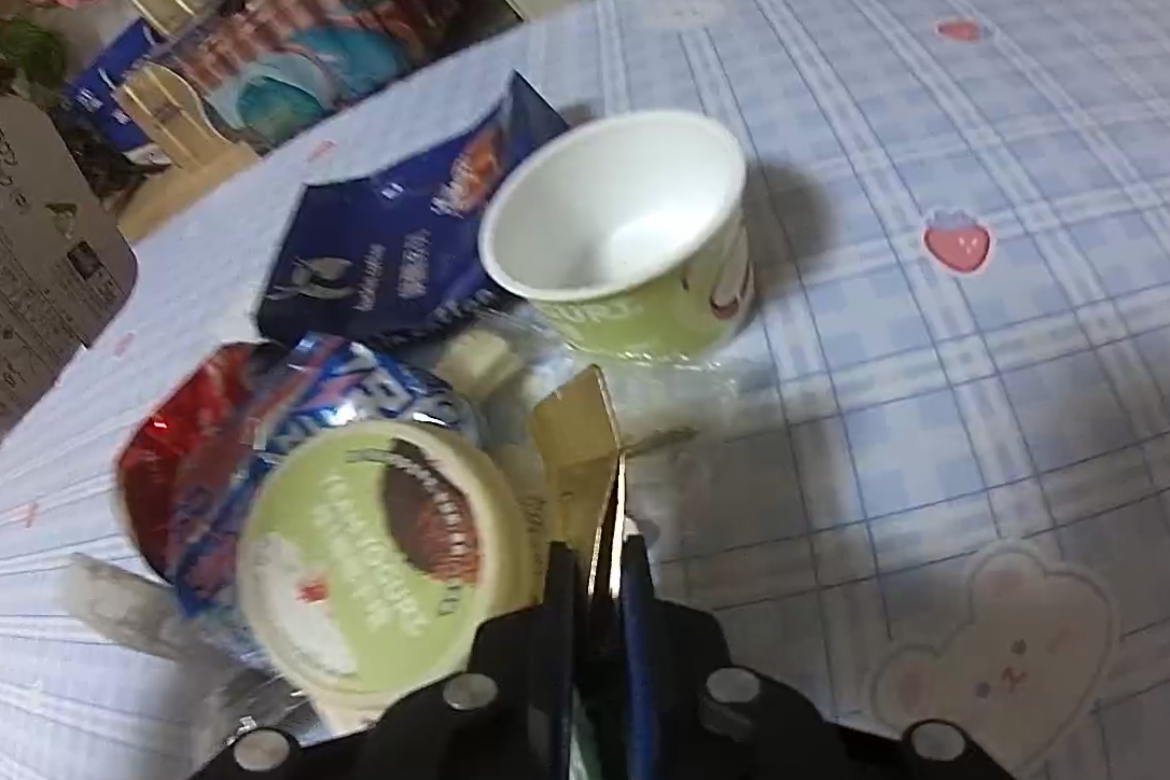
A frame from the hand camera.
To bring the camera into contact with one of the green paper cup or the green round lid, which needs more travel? The green paper cup
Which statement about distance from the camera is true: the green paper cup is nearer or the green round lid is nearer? The green round lid is nearer
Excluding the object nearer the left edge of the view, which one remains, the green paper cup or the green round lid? The green paper cup
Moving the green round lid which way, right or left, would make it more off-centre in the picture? Left
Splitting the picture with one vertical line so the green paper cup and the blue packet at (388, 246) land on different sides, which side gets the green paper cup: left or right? Right
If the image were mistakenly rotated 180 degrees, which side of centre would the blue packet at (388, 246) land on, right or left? Right
